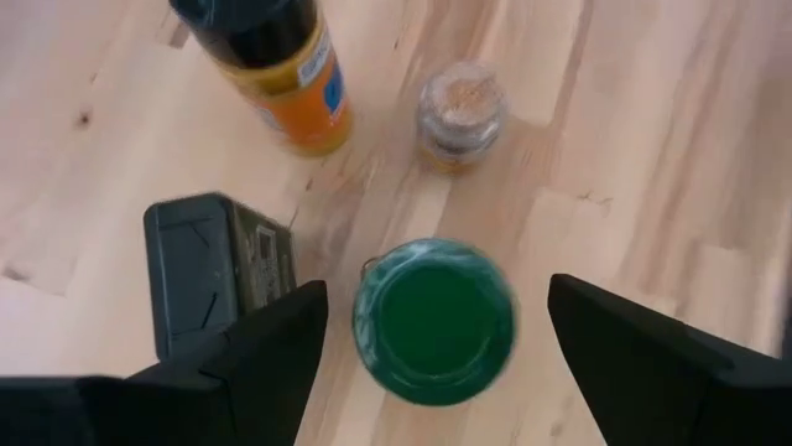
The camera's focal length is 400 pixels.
**Planning a pinch grasp: is the green-lidded jar located at [433, 323] narrower than the 35 mm finger gap?**
nope

**From the camera, how far is the green-lidded jar located at [433, 323]? Answer in a sentence.**
The camera is 111 mm from the green-lidded jar located at [433, 323].

